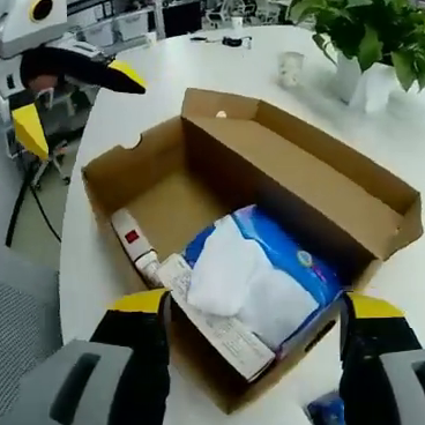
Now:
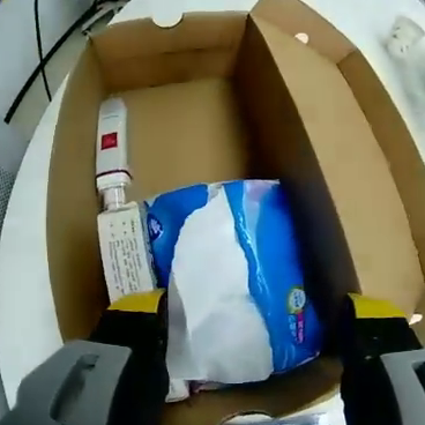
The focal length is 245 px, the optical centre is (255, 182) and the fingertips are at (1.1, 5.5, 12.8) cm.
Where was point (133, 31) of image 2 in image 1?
[111, 159]
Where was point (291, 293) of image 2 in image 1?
[298, 255]
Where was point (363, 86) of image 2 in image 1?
[279, 124]
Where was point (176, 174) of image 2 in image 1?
[187, 234]
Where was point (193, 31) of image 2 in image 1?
[152, 142]
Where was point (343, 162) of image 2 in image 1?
[293, 174]
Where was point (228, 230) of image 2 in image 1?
[238, 236]
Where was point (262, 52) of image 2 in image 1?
[204, 136]
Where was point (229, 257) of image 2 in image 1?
[245, 249]
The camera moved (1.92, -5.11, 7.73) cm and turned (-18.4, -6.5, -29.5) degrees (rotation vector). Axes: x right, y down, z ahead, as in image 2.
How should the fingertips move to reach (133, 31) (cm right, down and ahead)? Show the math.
Match in image 1: (111, 159)
Lens distortion: too large to triangulate
Depth ≈ 16.5 cm
Right of the camera ≈ -10.8 cm
Down from the camera ≈ -13.3 cm
From the fingertips = (right, down, depth) − fingertips = (-10.8, -13.3, 16.5) − (1.1, 5.5, 12.8) = (-11.9, -18.8, 3.7) cm
Would closing now pinch that exact spot? no
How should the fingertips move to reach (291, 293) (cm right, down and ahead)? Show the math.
Match in image 1: (298, 255)
Lens distortion: large, but it has little effect on this depth
Corrected for the turn = (298, 255) rotated by (18.4, 6.5, 29.5) degrees = (302, 196)
Parallax in y = 196 − 293 = -97 px
Pixels from centre = 196 − 182 = 14 px
Depth = (focal length × move down − pixels from centre × move ahead) / parallax = (245 × (-5.11) − 14 × 7.73) / (-97) = (-1251.95 − 108.22) / (-97) = -1360.17 / (-97) = 14.0 cm
Right of the camera ≈ 2.3 cm
Down from the camera ≈ 6.9 cm
From the fingertips = (right, down, depth) − fingertips = (2.3, 6.9, 14.0) − (1.1, 5.5, 12.8) = (1.2, 1.4, 1.2) cm
Would closing now pinch that exact spot? maybe
